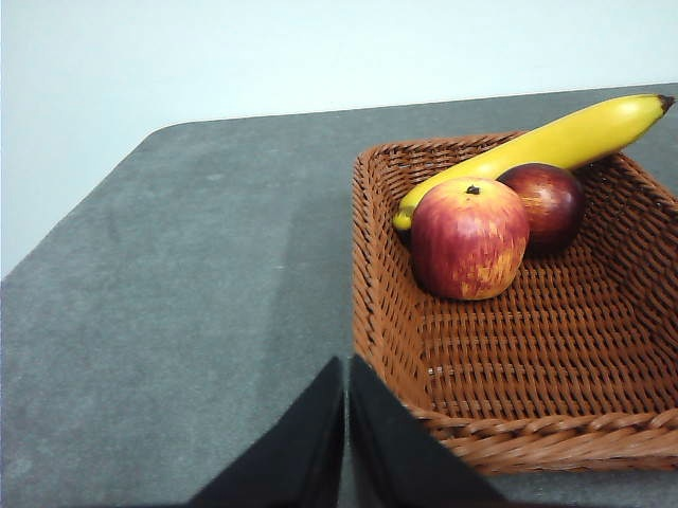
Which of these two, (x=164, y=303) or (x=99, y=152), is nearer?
(x=164, y=303)

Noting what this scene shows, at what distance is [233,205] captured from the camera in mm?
464

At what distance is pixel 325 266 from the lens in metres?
0.37

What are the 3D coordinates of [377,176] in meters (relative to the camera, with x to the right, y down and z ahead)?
(0.024, -0.061, 0.371)

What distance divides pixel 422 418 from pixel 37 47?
72.2cm

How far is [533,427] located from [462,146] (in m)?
0.27

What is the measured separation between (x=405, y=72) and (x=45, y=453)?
597 millimetres

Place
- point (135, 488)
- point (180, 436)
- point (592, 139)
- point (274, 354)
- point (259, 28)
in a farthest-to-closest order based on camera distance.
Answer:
point (259, 28) → point (592, 139) → point (274, 354) → point (180, 436) → point (135, 488)

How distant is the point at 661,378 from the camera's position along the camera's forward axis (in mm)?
247

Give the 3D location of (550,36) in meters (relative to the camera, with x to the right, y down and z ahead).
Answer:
(0.272, -0.293, 0.648)

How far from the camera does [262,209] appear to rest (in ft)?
1.49

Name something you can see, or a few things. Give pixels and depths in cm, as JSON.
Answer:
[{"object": "wicker basket", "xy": [510, 434], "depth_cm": 17.2}]

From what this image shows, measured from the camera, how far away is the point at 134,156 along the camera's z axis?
622 mm

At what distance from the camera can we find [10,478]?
0.23 m

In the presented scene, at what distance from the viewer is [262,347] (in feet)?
0.98

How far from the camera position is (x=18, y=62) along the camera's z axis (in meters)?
0.65

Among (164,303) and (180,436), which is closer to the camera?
(180,436)

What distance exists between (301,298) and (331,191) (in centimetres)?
17.0
